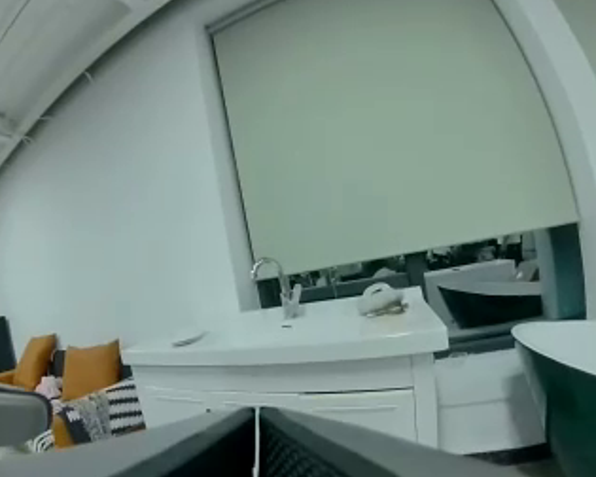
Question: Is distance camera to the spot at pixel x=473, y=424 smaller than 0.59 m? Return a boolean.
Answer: False

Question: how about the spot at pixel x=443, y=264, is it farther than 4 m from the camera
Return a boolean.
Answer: False

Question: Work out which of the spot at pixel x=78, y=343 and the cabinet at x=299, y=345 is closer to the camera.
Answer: cabinet at x=299, y=345

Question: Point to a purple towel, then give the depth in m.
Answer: Not visible

